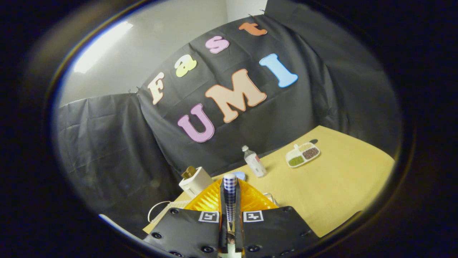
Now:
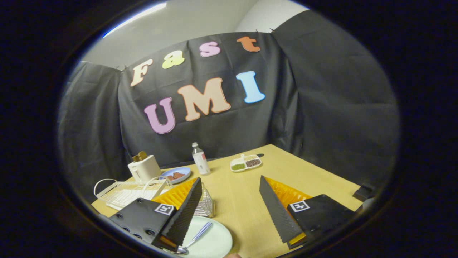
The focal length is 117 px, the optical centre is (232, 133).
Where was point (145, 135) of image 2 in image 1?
[187, 148]
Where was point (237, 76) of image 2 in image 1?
[261, 63]
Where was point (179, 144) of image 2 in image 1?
[224, 147]
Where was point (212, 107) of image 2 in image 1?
[247, 101]
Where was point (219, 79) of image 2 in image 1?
[244, 71]
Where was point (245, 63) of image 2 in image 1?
[261, 47]
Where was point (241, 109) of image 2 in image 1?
[278, 95]
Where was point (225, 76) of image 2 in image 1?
[248, 66]
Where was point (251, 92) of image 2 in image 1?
[282, 76]
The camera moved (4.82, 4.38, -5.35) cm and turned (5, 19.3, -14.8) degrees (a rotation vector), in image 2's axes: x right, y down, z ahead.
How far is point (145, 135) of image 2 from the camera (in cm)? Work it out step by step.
In image 1: (187, 148)
Lens distortion: too large to triangulate
Depth by eye ≈ 89.1 cm
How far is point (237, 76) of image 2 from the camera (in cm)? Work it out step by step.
In image 1: (261, 63)
Lens distortion: too large to triangulate
Depth by eye ≈ 85.5 cm
